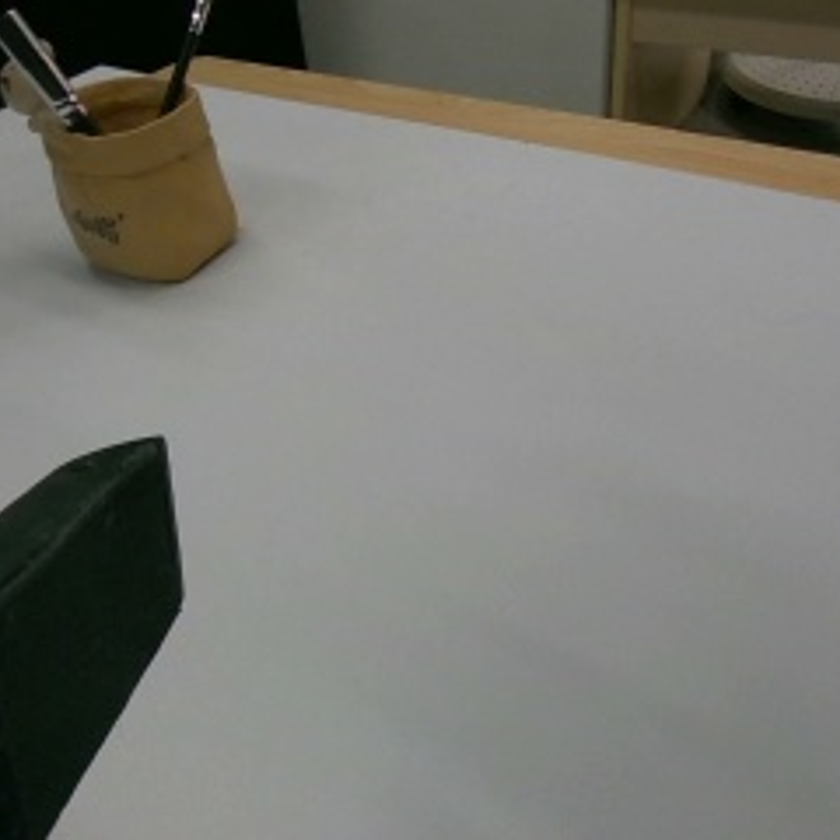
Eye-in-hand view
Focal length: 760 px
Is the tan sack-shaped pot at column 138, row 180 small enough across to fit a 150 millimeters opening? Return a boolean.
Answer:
true
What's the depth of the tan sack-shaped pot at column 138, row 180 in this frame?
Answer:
0.342 meters
